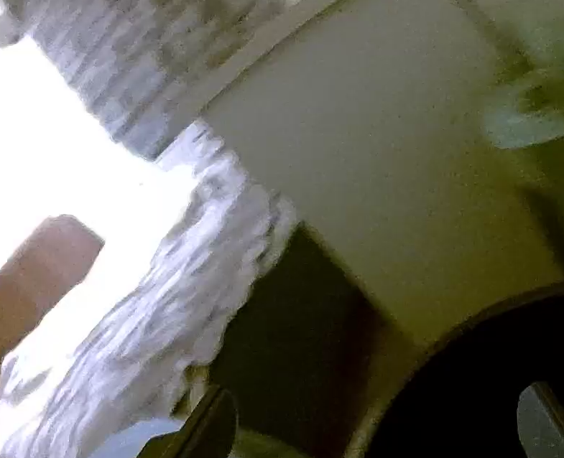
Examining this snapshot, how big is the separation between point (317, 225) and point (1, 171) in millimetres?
2900

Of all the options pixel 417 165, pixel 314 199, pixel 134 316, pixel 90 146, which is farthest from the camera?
pixel 90 146

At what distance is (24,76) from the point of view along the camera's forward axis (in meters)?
2.253

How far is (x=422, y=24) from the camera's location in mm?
418

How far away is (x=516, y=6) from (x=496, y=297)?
0.431 meters

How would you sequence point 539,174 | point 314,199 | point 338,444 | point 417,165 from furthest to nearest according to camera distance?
1. point 338,444
2. point 314,199
3. point 417,165
4. point 539,174

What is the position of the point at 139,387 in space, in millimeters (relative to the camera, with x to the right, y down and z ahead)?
(-264, 269, 729)

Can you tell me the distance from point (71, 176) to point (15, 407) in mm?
1451

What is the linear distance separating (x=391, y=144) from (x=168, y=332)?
55.4 cm

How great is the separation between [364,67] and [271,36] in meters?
0.115

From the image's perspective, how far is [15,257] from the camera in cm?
242.2

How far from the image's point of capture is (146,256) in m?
1.932

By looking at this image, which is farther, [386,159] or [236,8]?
[236,8]

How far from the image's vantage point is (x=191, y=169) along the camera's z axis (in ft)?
7.421

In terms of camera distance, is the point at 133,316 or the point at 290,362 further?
the point at 133,316

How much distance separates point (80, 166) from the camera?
2553 millimetres

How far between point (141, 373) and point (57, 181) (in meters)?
2.416

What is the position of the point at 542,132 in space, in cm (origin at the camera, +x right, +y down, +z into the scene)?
(17.7, -7.3, 26.8)

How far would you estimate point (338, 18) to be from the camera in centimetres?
44.8

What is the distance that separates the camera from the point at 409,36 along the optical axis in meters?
0.432

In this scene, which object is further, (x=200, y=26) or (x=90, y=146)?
(x=90, y=146)

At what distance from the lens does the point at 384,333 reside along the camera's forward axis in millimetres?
1055

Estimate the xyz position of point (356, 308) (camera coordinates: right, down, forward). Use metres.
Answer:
(0.181, 0.196, 1.076)
